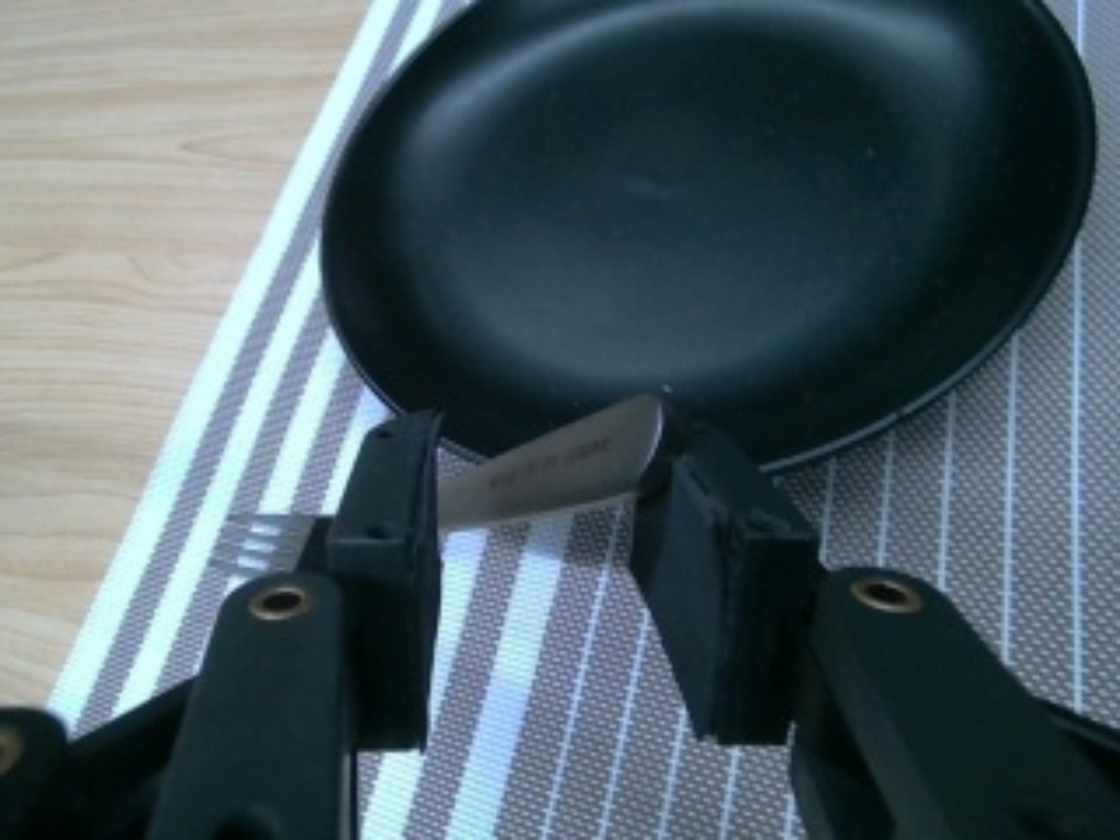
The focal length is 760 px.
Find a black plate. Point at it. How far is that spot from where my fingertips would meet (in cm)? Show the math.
Where the fingertips would meet: at (535, 464), depth ≈ 11.2 cm
Black plate: at (726, 201), depth ≈ 22.9 cm
Ahead = object depth - fingertip depth = 22.9 - 11.2 = 11.7 cm
Right of the fingertips ≈ 6.7 cm
Down from the fingertips ≈ -7.2 cm
Straight-line distance = √(ahead² + right² + down²) = √(11.7² + 6.7² + (-7.2)²) = 15.3 cm
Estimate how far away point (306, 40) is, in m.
0.35
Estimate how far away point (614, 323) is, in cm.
22.2
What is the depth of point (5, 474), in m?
0.29
